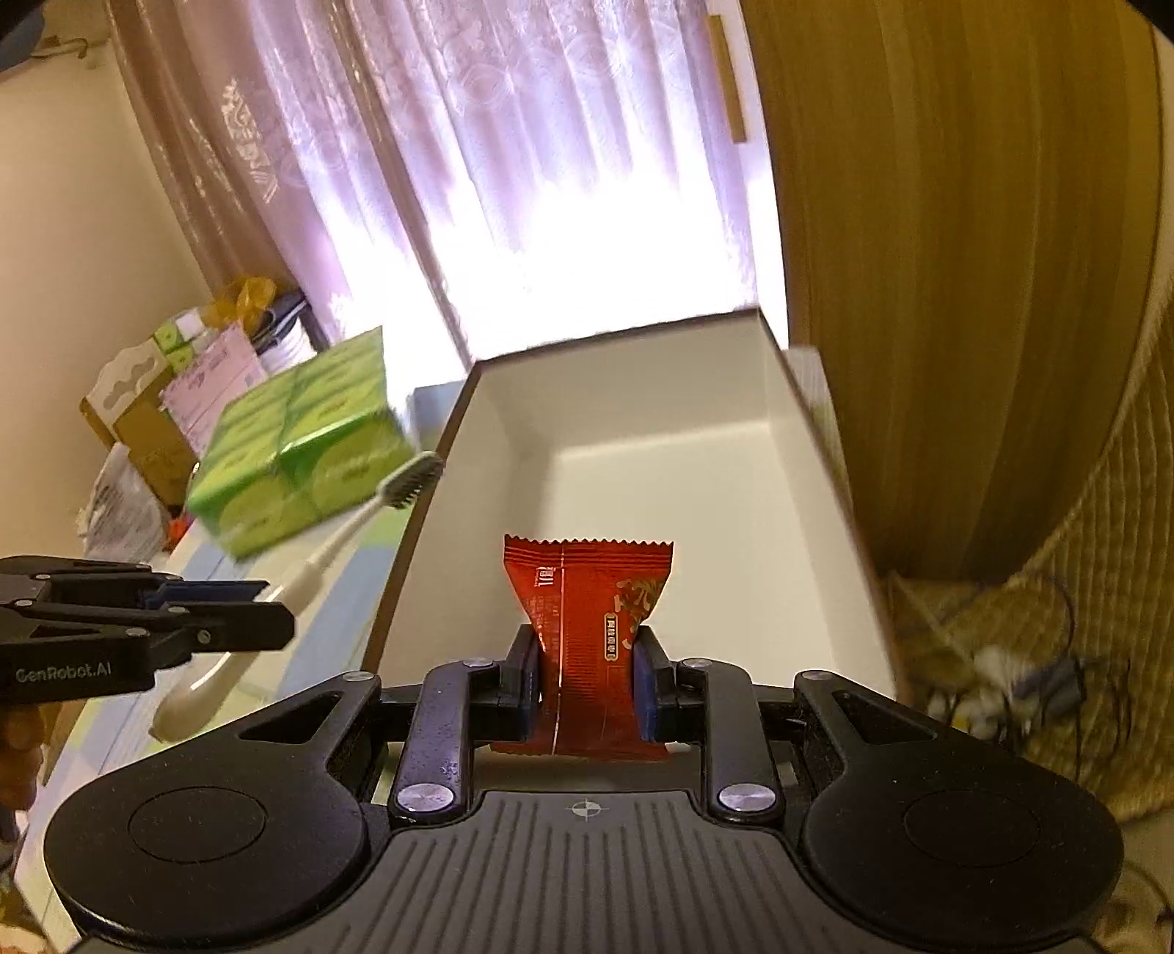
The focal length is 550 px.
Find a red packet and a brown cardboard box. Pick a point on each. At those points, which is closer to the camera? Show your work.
Red packet: pixel (585, 594), depth: about 13.2 cm
Brown cardboard box: pixel (144, 432), depth: about 101.2 cm
Compare the depths: 13.2 < 101.2
Answer: red packet
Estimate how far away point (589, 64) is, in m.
0.97
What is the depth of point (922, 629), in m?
0.58
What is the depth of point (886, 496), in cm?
66.5
